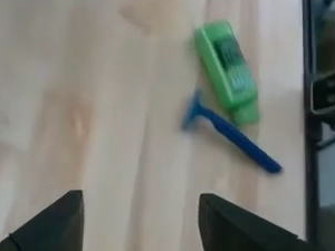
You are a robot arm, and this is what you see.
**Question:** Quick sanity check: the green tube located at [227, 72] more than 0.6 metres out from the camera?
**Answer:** No

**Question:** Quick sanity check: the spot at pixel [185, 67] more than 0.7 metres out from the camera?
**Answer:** No

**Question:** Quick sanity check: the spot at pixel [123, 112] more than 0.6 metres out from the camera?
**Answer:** No

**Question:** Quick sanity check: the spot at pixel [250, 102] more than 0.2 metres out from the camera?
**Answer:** Yes

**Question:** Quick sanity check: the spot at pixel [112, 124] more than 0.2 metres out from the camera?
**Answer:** Yes

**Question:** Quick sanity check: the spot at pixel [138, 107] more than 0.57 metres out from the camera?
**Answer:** No

